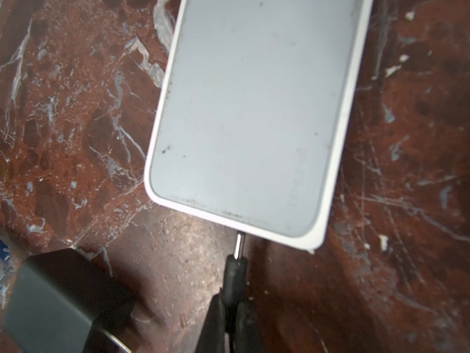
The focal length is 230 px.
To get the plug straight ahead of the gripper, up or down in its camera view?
Up
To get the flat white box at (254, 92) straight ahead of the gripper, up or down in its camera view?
Up
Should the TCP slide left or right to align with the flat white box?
Right
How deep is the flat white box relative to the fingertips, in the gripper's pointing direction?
~0.9 inches
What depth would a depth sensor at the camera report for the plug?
~3.4 inches
